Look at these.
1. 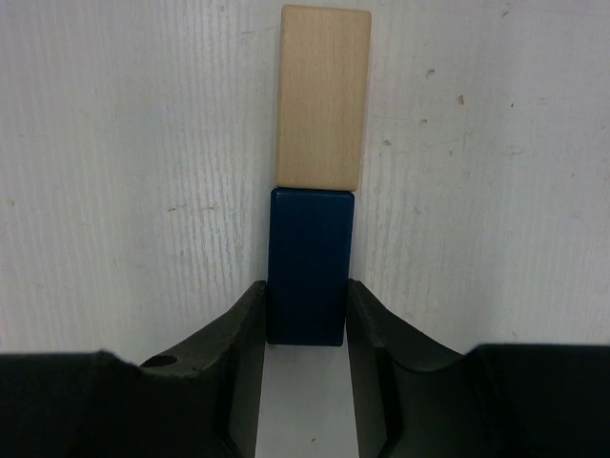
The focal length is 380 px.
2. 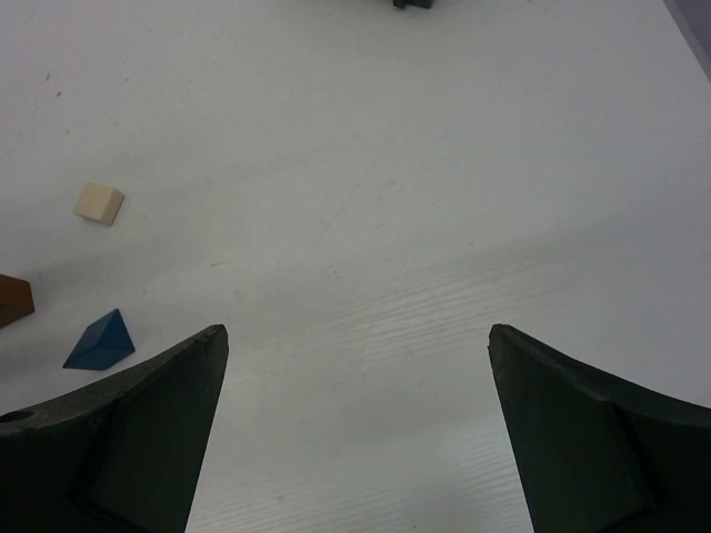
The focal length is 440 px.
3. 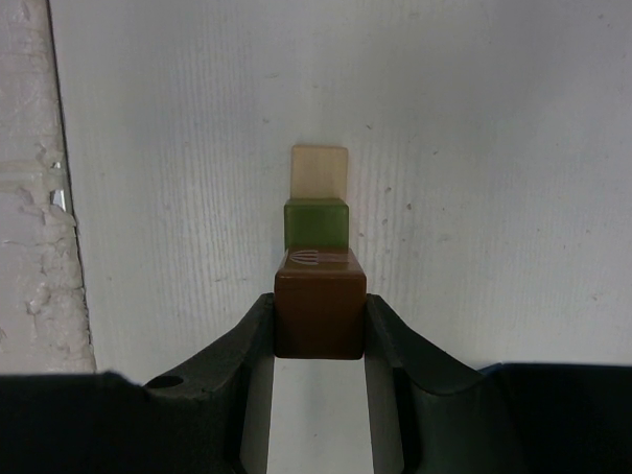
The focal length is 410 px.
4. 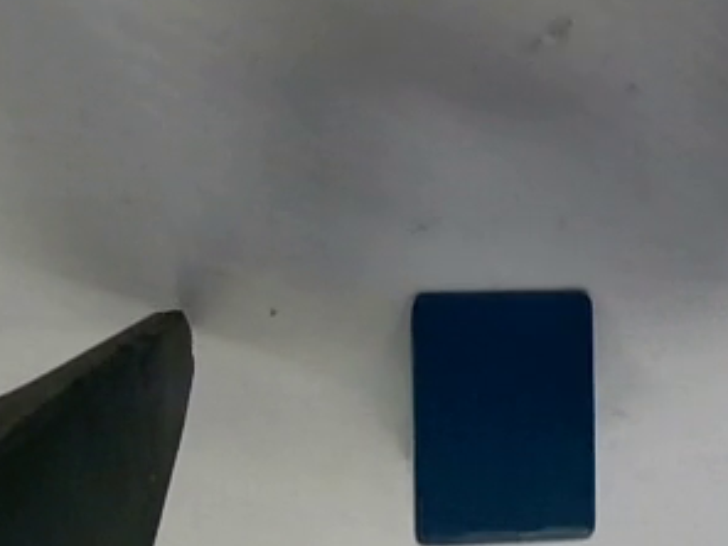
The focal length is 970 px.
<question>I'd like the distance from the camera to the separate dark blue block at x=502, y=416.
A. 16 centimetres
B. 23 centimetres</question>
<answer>A. 16 centimetres</answer>
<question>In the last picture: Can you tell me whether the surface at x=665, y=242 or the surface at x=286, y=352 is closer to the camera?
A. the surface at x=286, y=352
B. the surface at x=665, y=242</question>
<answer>B. the surface at x=665, y=242</answer>
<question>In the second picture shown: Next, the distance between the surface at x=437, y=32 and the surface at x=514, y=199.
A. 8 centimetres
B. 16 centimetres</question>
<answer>B. 16 centimetres</answer>
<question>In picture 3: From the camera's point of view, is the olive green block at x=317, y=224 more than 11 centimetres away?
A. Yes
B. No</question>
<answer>A. Yes</answer>
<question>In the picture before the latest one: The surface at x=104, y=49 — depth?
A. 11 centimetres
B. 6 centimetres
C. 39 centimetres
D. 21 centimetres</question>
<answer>D. 21 centimetres</answer>
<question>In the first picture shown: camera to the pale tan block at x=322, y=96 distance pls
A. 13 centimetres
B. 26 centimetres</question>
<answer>A. 13 centimetres</answer>
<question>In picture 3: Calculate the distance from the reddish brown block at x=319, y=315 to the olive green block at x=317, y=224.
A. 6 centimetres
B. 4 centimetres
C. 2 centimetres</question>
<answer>A. 6 centimetres</answer>
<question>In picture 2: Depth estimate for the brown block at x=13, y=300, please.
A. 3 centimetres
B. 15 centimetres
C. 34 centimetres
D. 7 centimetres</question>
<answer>C. 34 centimetres</answer>
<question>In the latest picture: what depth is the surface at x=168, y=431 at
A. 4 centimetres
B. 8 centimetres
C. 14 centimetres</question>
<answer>C. 14 centimetres</answer>
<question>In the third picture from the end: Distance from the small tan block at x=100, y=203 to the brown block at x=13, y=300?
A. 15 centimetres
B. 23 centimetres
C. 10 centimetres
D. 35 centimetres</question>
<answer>C. 10 centimetres</answer>
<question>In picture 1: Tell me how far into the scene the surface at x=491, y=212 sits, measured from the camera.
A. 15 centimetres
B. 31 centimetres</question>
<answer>A. 15 centimetres</answer>
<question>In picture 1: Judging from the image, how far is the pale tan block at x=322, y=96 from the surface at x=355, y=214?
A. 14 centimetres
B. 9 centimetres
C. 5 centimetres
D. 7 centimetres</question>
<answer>C. 5 centimetres</answer>
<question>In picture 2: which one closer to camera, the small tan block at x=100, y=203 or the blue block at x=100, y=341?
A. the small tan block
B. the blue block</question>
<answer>B. the blue block</answer>
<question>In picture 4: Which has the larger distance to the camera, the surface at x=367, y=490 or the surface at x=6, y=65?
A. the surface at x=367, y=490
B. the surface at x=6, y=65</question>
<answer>A. the surface at x=367, y=490</answer>
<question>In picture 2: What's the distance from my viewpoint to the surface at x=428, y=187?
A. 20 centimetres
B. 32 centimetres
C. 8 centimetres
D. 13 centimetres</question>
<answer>B. 32 centimetres</answer>
